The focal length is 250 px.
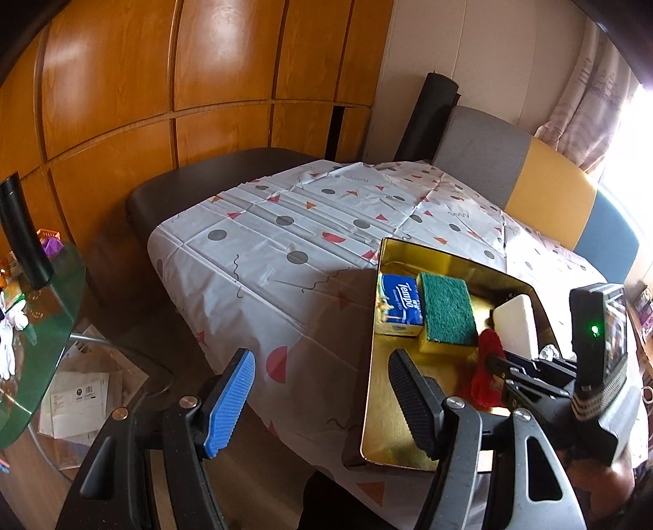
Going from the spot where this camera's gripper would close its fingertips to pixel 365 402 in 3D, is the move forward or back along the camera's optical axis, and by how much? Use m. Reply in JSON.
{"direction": "forward", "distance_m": 0.034}

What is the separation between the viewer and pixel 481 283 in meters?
0.33

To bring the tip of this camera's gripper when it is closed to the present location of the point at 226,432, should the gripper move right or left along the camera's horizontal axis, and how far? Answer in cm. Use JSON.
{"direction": "left", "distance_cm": 3.3}

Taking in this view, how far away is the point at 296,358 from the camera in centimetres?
24.0

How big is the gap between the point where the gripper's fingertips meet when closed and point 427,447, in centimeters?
7.7

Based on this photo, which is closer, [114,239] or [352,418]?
[352,418]

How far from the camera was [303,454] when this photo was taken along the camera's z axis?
19.6 centimetres

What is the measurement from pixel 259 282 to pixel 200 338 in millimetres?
103

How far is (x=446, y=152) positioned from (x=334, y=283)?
37.79 inches

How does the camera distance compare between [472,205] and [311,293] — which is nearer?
[311,293]

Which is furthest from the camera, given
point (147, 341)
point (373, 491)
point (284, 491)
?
point (147, 341)

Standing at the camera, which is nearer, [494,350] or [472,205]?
[494,350]

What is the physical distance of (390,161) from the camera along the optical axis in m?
1.33

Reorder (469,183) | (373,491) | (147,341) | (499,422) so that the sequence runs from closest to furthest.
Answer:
(499,422)
(373,491)
(147,341)
(469,183)

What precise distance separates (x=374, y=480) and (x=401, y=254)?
0.936 ft

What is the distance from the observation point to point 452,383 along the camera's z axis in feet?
0.76

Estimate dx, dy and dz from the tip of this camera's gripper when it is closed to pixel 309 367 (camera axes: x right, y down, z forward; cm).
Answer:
(-1.1, 4.5, 10.4)

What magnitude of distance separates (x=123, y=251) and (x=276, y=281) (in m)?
0.62

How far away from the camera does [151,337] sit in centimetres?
71.9

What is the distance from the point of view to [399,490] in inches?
6.36

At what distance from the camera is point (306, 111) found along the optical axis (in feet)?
2.89

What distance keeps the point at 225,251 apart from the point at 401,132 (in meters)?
1.34

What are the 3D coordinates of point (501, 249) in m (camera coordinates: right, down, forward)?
(0.418, -0.081, 0.467)

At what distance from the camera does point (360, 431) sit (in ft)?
0.49

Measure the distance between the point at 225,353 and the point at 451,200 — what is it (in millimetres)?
642

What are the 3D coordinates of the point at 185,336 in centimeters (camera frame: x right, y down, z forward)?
(-46.3, 17.8, 75.3)

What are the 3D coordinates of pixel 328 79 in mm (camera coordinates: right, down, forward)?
(34, -909, 835)
